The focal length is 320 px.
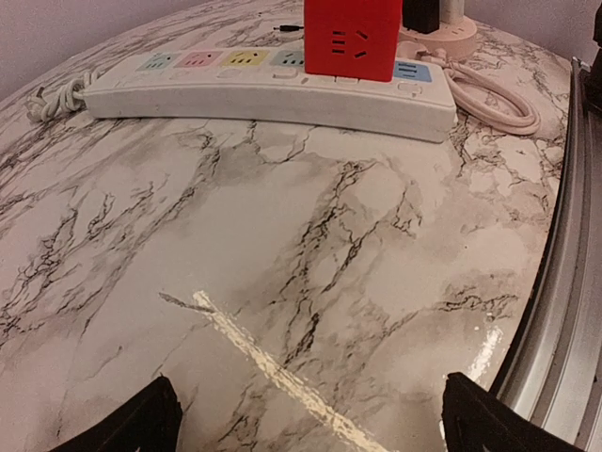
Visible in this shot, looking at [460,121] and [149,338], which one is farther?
[460,121]

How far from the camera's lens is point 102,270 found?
139 mm

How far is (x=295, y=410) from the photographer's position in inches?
4.00

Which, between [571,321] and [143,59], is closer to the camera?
[571,321]

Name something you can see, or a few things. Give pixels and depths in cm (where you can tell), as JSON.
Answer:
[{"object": "coiled white cord", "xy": [489, 99]}, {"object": "white power strip", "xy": [263, 89], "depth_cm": 19.2}, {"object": "red cube adapter", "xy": [350, 38], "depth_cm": 16.3}, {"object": "black plug", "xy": [420, 13], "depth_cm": 25.8}]

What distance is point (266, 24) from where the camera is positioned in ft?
1.254

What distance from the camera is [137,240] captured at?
15.0cm

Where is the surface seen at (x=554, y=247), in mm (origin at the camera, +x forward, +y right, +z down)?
(142, 140, 8)

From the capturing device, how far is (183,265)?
0.462 ft

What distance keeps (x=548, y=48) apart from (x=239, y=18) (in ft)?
1.925

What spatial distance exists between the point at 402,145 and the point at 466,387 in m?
0.155

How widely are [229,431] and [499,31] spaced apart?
0.689 meters

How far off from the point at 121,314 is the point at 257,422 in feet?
0.252

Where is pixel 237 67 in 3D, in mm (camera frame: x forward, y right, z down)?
(209, -51, -121)

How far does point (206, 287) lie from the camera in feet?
0.438

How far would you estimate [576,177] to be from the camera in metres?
0.179

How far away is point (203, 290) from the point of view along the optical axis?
0.133 metres

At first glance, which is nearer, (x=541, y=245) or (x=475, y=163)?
(x=541, y=245)
